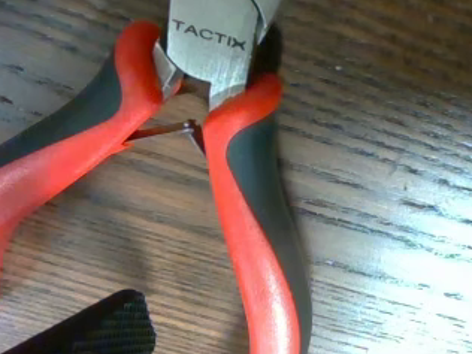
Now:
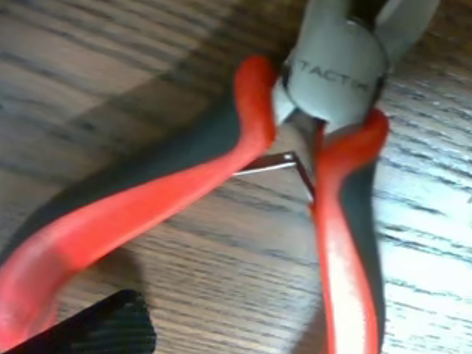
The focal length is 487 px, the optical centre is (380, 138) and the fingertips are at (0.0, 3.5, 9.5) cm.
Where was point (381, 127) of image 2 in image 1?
[269, 89]
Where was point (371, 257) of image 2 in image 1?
[283, 232]
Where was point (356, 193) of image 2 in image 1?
[248, 159]
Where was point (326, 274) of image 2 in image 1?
[232, 248]
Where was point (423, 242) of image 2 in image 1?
[349, 219]
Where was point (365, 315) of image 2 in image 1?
[281, 296]
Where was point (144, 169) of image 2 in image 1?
[43, 137]
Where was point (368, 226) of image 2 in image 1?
[278, 198]
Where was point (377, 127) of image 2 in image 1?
[262, 89]
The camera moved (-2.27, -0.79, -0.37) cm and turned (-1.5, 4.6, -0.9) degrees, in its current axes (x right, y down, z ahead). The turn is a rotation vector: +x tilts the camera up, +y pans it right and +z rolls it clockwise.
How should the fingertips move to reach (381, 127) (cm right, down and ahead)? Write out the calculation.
Match in image 1: (269, 89)
Lens distortion: small
Corrected for the turn = (269, 89) rotated by (1.5, -4.6, 0.9) degrees = (228, 73)
Shift in x = 228 − 381 = -153 px
Pixels from centre = 228 − 380 = -152 px
Depth = (focal length × move right − pixels from centre × move ahead) / shift = (487 × (-2.27) − (-152) × (-0.37)) / (-153) = (-1105.49 − 56.24) / (-153) = -1161.73 / (-153) = 7.6 cm
Right of the camera = (x − centre x) × depth / focal length = (381 − 380) × 7.6 / 487 = 0.0 cm
Down from the camera = (y − centre y) × depth / focal length = (127 − 138) × 7.6 / 487 = -0.2 cm
From the fingertips = (right, down, depth) − fingertips = (0.0, -0.2, 7.6) − (0.0, 3.5, 9.5) = (0.0, -3.7, -1.9) cm
Between the fingers? no
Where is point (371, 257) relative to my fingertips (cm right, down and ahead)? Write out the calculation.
Match in image 1: (283, 232)
Lens distortion: small
Corrected for the turn = (283, 232) rotated by (1.5, -4.6, 0.9) degrees = (241, 219)
Shift in x = 241 − 371 = -130 px
Pixels from centre = 241 − 380 = -139 px
Depth = (focal length × move right − pixels from centre × move ahead) / shift = (487 × (-2.27) − (-139) × (-0.37)) / (-130) = (-1105.49 − 51.43) / (-130) = -1156.92 / (-130) = 8.9 cm
Right of the camera = (x − centre x) × depth / focal length = (371 − 380) × 8.9 / 487 = -0.2 cm
Down from the camera = (y − centre y) × depth / focal length = (257 − 138) × 8.9 / 487 = 2.2 cm
From the fingertips = (right, down, depth) − fingertips = (-0.2, 2.2, 8.9) − (0.0, 3.5, 9.5) = (-0.2, -1.3, -0.6) cm
Between the fingers? maybe
